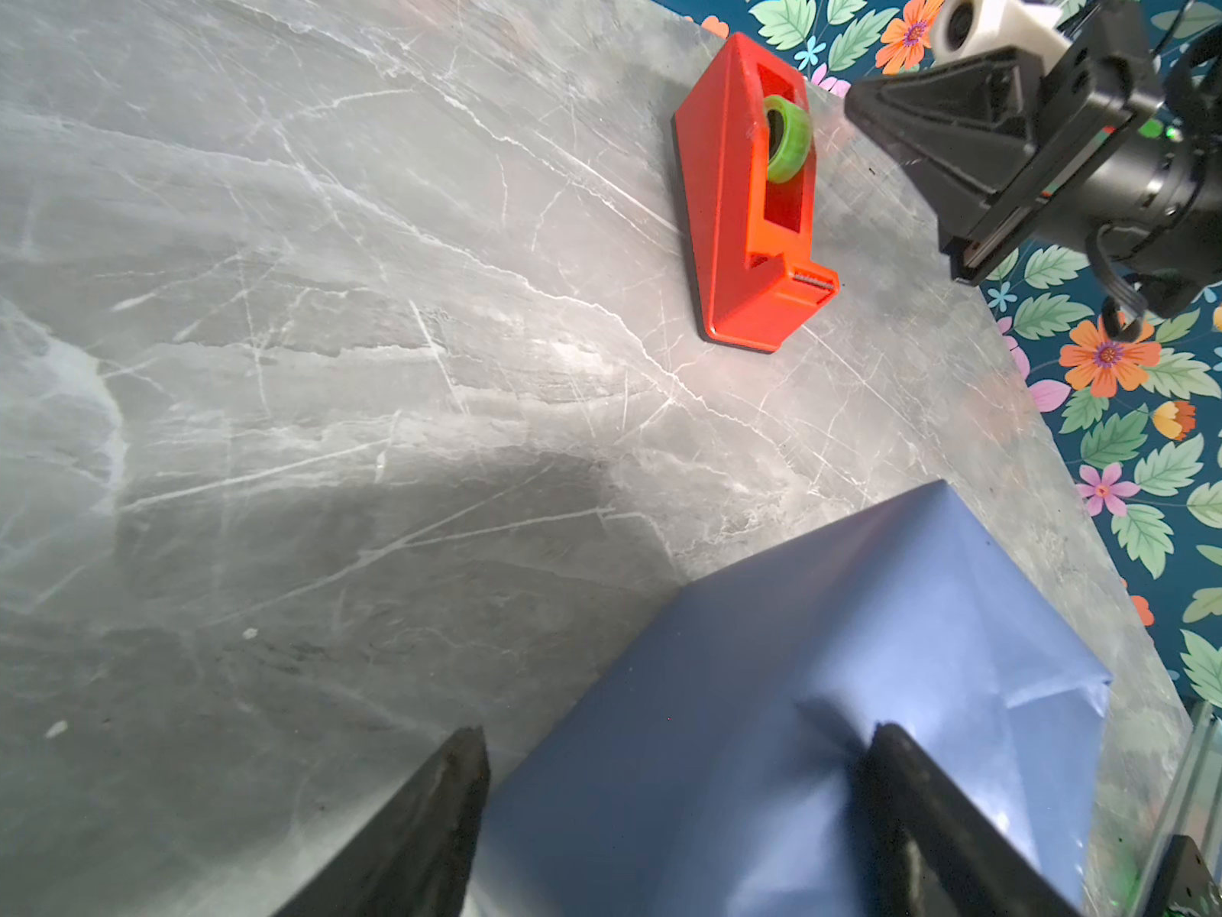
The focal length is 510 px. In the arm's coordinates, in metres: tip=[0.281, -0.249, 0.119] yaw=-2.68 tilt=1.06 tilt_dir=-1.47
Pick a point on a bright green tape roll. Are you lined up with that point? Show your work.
Bright green tape roll: pixel (788, 119)
Going straight down, the gripper lands at: (675, 760)
Gap right in the image ≈ 0.097 m
Gap up in the image ≈ 0.315 m
Image right, in the arm's axes = (cos(yaw), sin(yaw)) = (cos(-2.68), sin(-2.68)) = (-0.895, -0.445)
Image up, in the arm's axes = (-sin(yaw), cos(yaw)) = (0.445, -0.895)
Move = gap right × image right + gap up × image up = 0.097 × (-0.895, -0.445) + 0.315 × (0.445, -0.895) = (0.053, -0.325) m
Target = tip + move = (0.281, -0.249) + (0.053, -0.325) = (0.334, -0.574) m
Length of the move = √(0.053² + (-0.325)²) = 0.329 m
Lined up (within 0.02 m)? 0.329 ≥ 0.02, so no
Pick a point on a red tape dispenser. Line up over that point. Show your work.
Red tape dispenser: pixel (742, 122)
Going straight down, the gripper lands at: (675, 760)
Gap right in the image ≈ 0.074 m
Gap up in the image ≈ 0.312 m
Image right, in the arm's axes = (cos(yaw), sin(yaw)) = (cos(-2.68), sin(-2.68)) = (-0.895, -0.445)
Image up, in the arm's axes = (-sin(yaw), cos(yaw)) = (0.445, -0.895)
Move = gap right × image right + gap up × image up = 0.074 × (-0.895, -0.445) + 0.312 × (0.445, -0.895) = (0.073, -0.312) m
Target = tip + move = (0.281, -0.249) + (0.073, -0.312) = (0.354, -0.561) m
Length of the move = √(0.073² + (-0.312)²) = 0.320 m
Lined up to begin with (within 0.02 m)? 0.320 ≥ 0.02, so no
